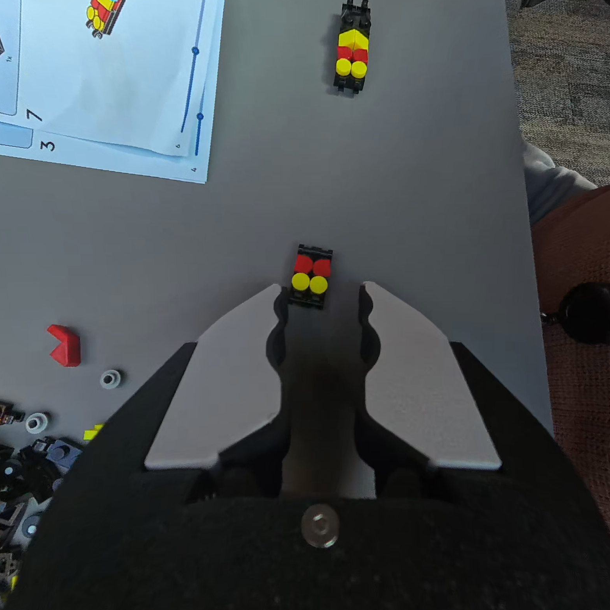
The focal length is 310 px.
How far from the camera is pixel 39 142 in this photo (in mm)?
157

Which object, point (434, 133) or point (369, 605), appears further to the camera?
point (434, 133)

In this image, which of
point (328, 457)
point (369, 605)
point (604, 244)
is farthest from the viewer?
point (604, 244)

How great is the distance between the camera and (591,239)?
0.563 feet

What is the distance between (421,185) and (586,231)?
0.358ft

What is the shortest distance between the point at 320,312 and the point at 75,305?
10.7 centimetres

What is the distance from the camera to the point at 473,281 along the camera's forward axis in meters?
0.154

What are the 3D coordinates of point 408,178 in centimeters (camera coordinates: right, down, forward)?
(5.5, -6.7, 16.3)

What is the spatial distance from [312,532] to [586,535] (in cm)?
4.5

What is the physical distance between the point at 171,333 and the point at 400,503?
121 millimetres

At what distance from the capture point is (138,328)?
144 millimetres

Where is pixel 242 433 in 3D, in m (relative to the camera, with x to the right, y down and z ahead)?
(-0.013, 0.027, 0.068)

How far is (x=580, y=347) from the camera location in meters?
0.155

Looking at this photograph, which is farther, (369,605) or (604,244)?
(604,244)

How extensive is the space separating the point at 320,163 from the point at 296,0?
103 mm

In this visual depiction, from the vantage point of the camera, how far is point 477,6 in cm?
18.7

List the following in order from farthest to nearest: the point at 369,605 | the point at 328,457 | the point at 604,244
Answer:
1. the point at 604,244
2. the point at 328,457
3. the point at 369,605

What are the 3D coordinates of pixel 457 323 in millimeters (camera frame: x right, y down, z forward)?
(76, 9, 149)

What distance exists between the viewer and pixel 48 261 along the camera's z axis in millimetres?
148

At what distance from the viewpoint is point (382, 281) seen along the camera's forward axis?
0.152m

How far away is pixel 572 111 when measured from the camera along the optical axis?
1045mm

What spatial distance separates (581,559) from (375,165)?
0.164 metres
